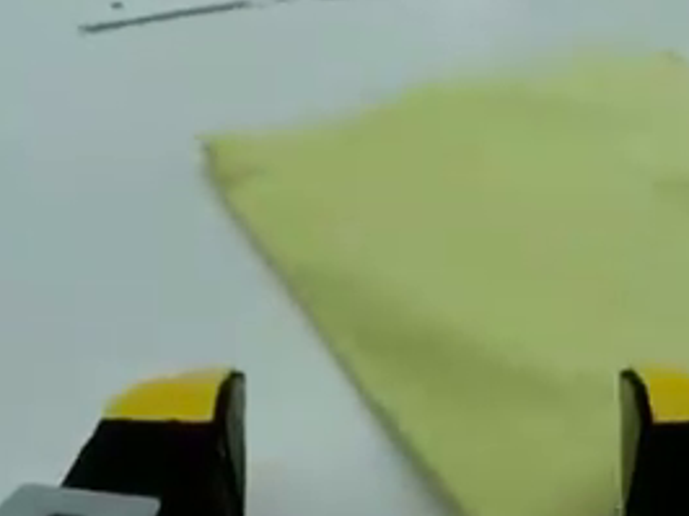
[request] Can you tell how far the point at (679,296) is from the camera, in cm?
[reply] 19.2
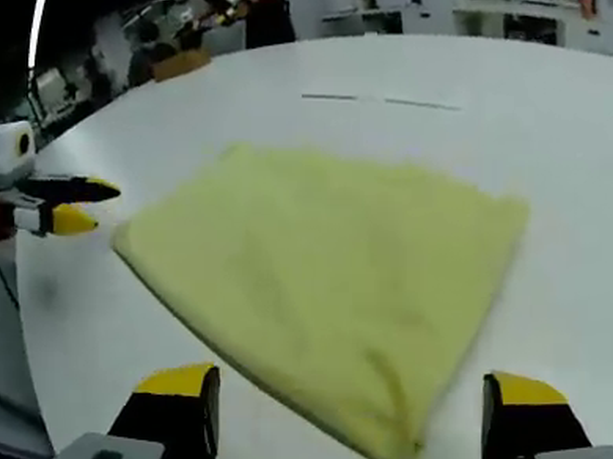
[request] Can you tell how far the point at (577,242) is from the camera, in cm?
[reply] 18.5
